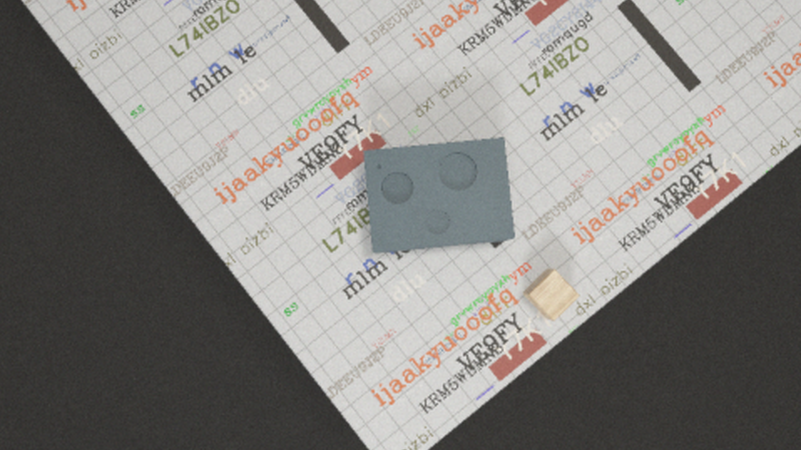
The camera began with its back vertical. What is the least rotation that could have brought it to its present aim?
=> 86°.
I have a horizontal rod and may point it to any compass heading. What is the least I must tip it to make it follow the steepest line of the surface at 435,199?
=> 0°.
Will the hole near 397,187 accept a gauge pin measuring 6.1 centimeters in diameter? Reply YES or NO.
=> NO.
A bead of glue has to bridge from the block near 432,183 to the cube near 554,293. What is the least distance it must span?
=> 5.5 centimeters.
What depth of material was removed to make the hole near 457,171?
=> 0.7 centimeters.
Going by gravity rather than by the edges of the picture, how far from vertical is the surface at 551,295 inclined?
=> 90°.
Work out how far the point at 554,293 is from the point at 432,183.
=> 17.8 centimeters.
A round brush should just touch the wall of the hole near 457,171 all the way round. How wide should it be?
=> 4.0 centimeters.
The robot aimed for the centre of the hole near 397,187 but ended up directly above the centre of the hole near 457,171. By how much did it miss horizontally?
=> 6.5 centimeters.
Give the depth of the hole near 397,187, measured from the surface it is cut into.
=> 0.7 centimeters.
